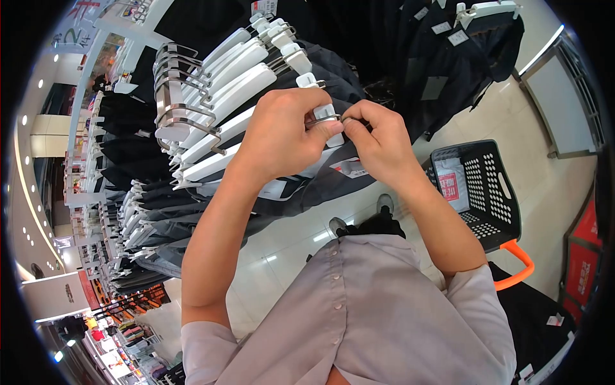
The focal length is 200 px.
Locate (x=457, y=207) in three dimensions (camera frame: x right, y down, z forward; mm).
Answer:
(985, 93, 1030)

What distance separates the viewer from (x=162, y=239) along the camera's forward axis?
55.1 cm

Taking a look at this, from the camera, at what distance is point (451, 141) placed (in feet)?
3.655

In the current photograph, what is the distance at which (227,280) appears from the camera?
250 millimetres

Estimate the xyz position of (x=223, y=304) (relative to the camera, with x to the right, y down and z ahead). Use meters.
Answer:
(-0.133, 0.172, 0.249)

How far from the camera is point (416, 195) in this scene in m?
0.204

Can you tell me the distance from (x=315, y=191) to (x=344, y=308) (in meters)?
0.311

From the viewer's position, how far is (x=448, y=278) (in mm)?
248

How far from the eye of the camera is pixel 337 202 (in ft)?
4.592

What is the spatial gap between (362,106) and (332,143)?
6.6 centimetres

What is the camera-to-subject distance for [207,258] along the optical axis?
19.3 cm

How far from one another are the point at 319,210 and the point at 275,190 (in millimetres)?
974

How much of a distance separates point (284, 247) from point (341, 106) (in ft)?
4.913

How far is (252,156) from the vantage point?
0.558ft

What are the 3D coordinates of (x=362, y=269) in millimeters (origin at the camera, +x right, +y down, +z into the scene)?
(96, 137, 325)

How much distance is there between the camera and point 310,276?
33.5 cm
